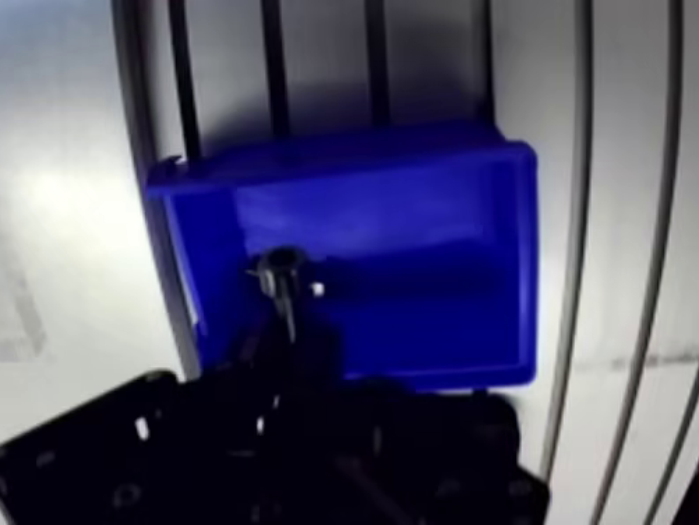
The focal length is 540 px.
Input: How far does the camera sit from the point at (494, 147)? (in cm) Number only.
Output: 18.2
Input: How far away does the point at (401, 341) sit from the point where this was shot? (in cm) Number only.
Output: 24.9
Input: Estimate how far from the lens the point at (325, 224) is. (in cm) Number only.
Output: 27.6
